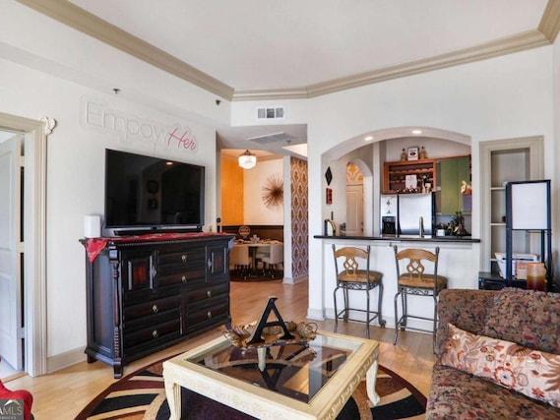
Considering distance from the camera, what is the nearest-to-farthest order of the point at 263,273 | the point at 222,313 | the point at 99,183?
1. the point at 99,183
2. the point at 222,313
3. the point at 263,273

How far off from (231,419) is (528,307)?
6.10 ft

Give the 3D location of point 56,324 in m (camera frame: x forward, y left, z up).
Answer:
(2.81, 1.96, -1.00)

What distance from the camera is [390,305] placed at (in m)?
3.93

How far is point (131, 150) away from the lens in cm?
341

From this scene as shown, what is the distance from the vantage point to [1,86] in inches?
98.1

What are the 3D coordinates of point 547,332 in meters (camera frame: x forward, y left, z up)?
(1.61, -1.32, -0.61)

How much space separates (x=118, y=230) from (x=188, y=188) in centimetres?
97

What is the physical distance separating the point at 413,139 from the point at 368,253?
3938 millimetres

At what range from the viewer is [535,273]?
7.91 feet

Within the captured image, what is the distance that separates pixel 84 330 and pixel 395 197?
220 inches

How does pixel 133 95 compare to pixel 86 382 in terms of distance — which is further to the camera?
pixel 133 95

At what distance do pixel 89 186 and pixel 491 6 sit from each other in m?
3.84

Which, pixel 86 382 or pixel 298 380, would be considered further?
pixel 86 382

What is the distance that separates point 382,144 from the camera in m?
6.78

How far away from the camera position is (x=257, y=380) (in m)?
1.82

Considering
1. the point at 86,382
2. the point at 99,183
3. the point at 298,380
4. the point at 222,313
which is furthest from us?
the point at 222,313

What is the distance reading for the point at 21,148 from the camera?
8.95 ft

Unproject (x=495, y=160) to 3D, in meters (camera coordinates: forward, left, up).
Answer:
(3.47, -2.29, 0.52)

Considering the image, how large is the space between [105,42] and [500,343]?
3.71 m

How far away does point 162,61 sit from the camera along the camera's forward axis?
3.39 metres

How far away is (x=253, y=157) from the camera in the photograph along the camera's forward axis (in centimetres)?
610
